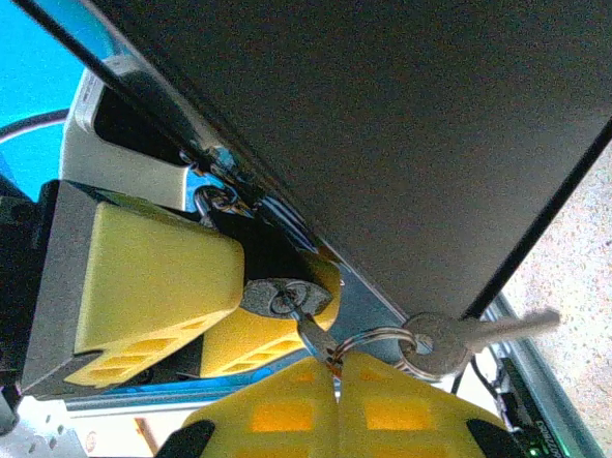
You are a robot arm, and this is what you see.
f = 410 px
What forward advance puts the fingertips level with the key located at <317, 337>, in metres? Roughly 0.006 m ahead of the tips.
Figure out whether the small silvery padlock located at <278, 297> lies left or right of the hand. Easy: left.
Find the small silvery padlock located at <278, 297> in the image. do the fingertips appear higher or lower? In the image, the fingertips appear lower than the small silvery padlock located at <278, 297>.
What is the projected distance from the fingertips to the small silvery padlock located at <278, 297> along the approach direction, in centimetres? That'd be 1.5 cm.
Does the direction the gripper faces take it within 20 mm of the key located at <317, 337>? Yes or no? yes
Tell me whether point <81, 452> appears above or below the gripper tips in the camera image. In the camera image, point <81, 452> is below the gripper tips.
